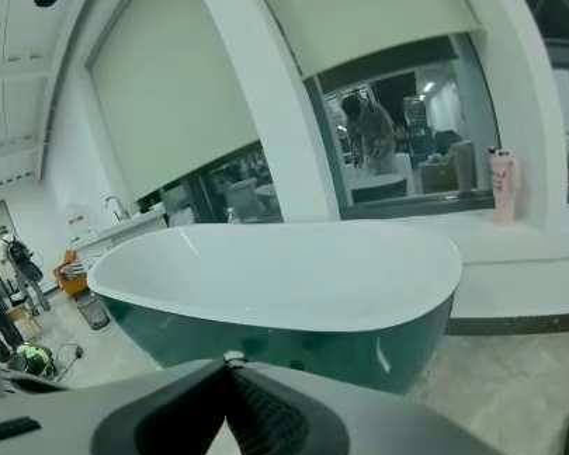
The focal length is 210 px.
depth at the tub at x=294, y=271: 901 mm.
